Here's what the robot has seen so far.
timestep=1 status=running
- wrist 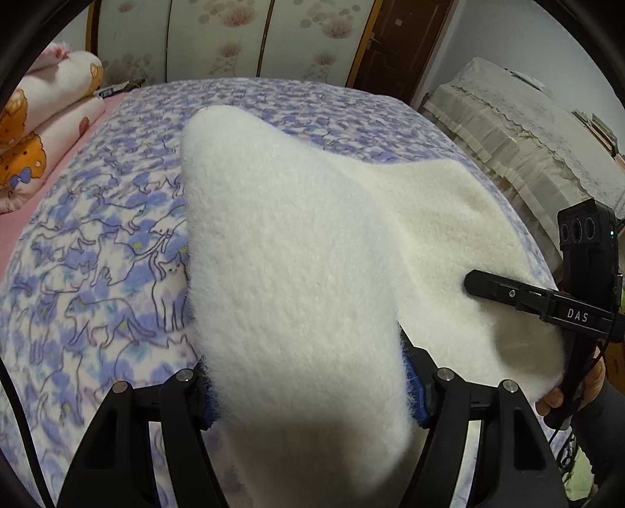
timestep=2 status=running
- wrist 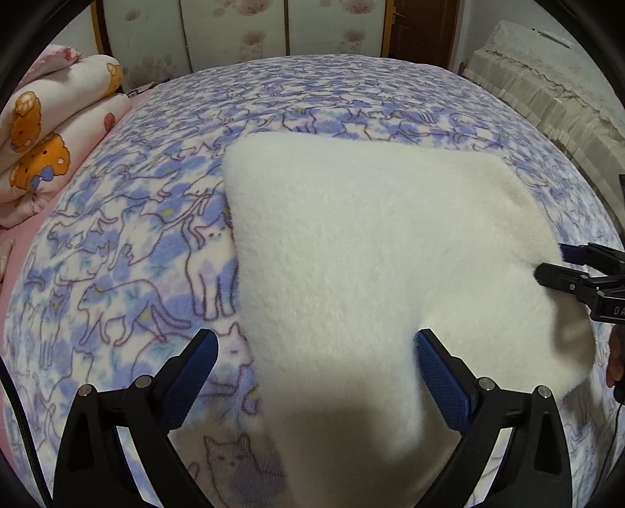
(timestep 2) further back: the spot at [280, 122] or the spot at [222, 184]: The spot at [280, 122].
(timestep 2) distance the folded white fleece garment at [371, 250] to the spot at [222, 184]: 217 mm.
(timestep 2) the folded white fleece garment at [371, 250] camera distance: 126 mm.
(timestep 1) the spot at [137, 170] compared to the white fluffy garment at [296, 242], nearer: The white fluffy garment at [296, 242].
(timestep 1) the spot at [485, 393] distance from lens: 64 mm.
